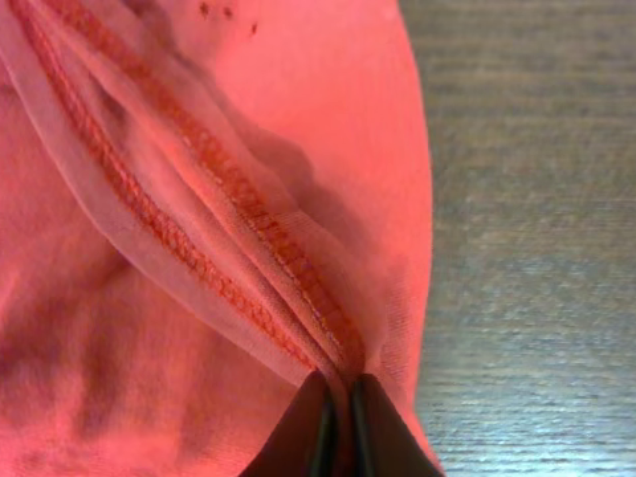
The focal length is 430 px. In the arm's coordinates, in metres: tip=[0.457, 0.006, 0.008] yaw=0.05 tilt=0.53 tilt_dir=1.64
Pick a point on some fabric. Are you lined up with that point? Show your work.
Fabric: at (176, 179)
Going straight down, the gripper lands at: (339, 379)
Gap right in the picture ~ -0.043 m
Gap up in the picture ~ 0.050 m
Picture right, in the arm's axes = (cos(yaw), sin(yaw)) = (cos(0.05), sin(0.05)) = (0.999, 0.050)
Picture up, in the arm's axes = (-sin(yaw), cos(yaw)) = (-0.050, 0.999)
Move = gap right * picture right + gap up * picture up = -0.043 * (0.999, 0.050) + 0.050 * (-0.050, 0.999) = (-0.045, 0.048) m
Goal = tip + move = (0.457, 0.006) + (-0.045, 0.048) = (0.412, 0.054) m
Distance to move = sqrt((-0.045)**2 + 0.048**2) = 0.066 m
Lined up (within 0.02 m)? 0.066 >= 0.02, so no
